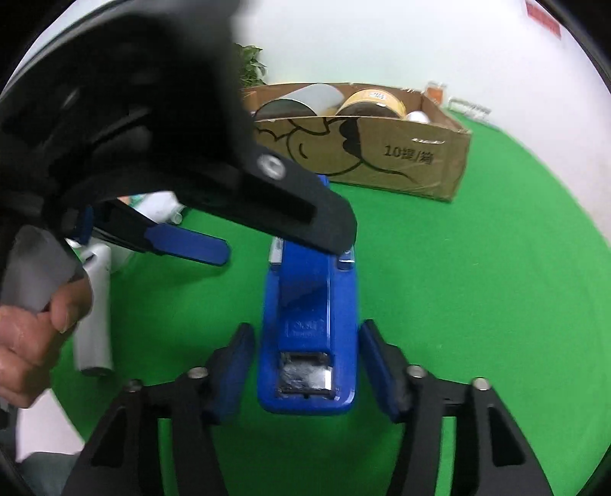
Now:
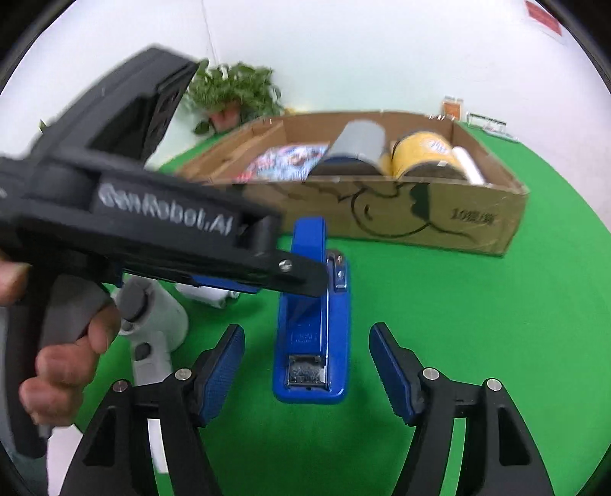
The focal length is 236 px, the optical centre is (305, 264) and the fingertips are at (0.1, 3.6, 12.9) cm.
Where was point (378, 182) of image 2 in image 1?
[308, 119]
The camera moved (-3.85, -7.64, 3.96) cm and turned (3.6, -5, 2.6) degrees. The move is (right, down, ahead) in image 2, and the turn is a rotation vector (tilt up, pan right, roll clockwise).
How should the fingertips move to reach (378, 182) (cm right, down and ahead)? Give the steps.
Same point in image 1: (308, 119)
Lens distortion: too large to triangulate
Estimated depth ~ 16.5 cm
Right of the camera ~ 5.5 cm
Down from the camera ~ -6.2 cm
From the fingertips = (right, down, depth) - fingertips = (5.5, -6.2, 16.5) - (0.1, 3.6, 12.9) = (5.4, -9.8, 3.6) cm
Between the fingers? no
